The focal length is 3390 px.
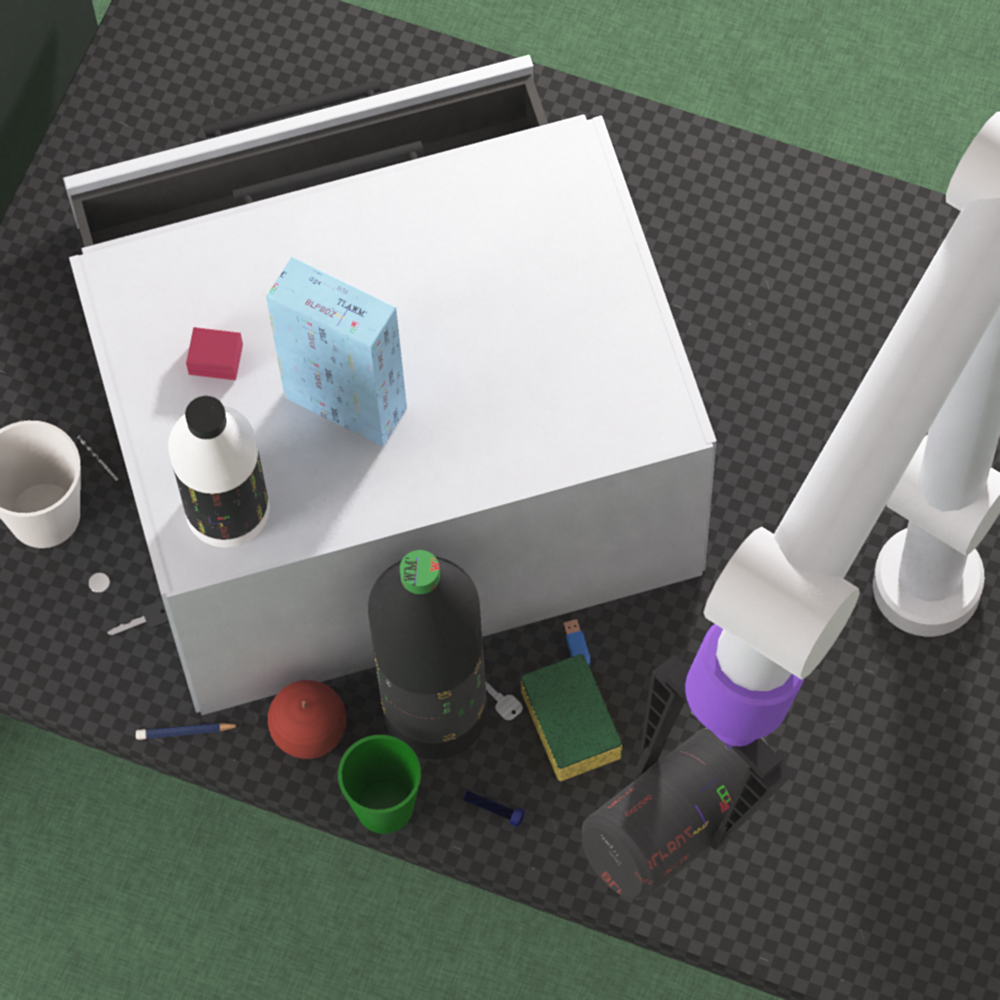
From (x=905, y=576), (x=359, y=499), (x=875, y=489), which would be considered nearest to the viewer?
(x=875, y=489)

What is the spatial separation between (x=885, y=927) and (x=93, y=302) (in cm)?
82.4

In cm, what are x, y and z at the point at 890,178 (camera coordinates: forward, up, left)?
(306.7, 29.1, -35.3)

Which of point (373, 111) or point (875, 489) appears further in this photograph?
point (373, 111)

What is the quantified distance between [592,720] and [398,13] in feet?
4.73

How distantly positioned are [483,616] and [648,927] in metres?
0.29

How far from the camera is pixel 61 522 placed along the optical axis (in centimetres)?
289.0

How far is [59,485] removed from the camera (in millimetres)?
2954

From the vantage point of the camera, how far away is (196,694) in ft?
9.27

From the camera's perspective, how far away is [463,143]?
3.08 m

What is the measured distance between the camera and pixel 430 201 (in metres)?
2.77

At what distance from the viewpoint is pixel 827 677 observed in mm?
2873

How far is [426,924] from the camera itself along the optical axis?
140.66 inches

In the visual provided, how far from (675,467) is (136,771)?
1.14m

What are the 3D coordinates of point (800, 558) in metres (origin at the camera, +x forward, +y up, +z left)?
(2.200, -0.038, -0.195)

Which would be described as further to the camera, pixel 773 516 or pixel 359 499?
pixel 773 516

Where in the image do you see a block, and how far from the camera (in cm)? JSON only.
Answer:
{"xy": [214, 353], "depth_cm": 268.9}

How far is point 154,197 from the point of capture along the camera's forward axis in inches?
119.18

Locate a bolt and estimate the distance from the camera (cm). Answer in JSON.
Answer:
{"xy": [495, 808], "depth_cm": 282.1}
